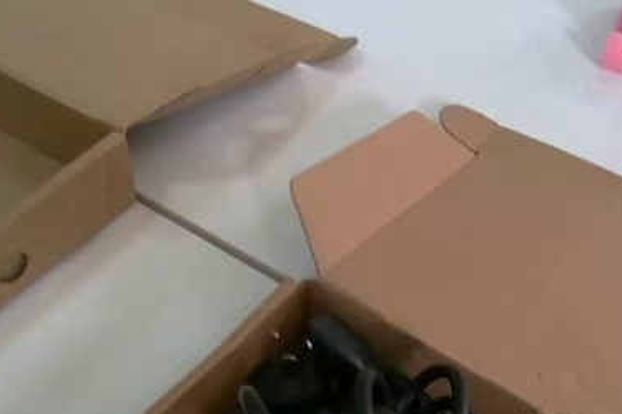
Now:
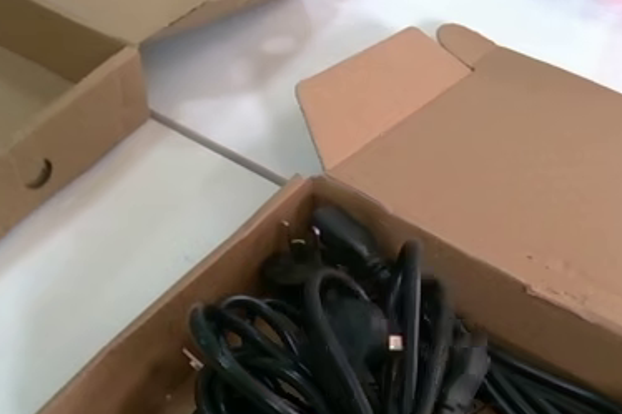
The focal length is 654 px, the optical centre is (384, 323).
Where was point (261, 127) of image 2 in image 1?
[254, 212]
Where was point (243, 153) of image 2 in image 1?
[233, 242]
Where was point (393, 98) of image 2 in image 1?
[393, 190]
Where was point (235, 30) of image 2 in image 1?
[230, 107]
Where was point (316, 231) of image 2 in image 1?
[309, 344]
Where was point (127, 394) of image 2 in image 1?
out of view
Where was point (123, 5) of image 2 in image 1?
[113, 84]
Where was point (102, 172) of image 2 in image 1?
[82, 261]
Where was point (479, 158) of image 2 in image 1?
[484, 257]
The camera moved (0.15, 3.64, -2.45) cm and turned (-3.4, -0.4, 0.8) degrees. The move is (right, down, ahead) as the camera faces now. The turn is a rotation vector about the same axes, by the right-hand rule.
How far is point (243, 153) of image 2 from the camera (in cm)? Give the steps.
Match in image 1: (233, 242)
Lens distortion: small
With the camera's turn undone = (233, 242) rotated by (3.4, 0.4, -0.8) degrees = (235, 205)
Disparity in y = 205 - 153 = 52 px
Pixels from centre = 205 - 323 = -118 px
Depth = (focal length · move down - pixels from centre · move ahead) / disparity = (654 · 3.64 - (-118) · (-2.45)) / 52 = (2380.56 - 289.1) / 52 = 2091.46 / 52 = 40.2 cm
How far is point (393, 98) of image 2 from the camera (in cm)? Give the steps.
Match in image 1: (393, 190)
Lens distortion: small
With the camera's turn undone = (393, 190) rotated by (3.4, 0.4, -0.8) degrees = (396, 149)
Disparity in y = 149 - 98 = 51 px
Pixels from centre = 149 - 323 = -174 px
Depth = (focal length · move down - pixels from centre · move ahead) / disparity = (654 · 3.64 - (-174) · (-2.45)) / 51 = (2380.56 - 426.3) / 51 = 1954.26 / 51 = 38.3 cm
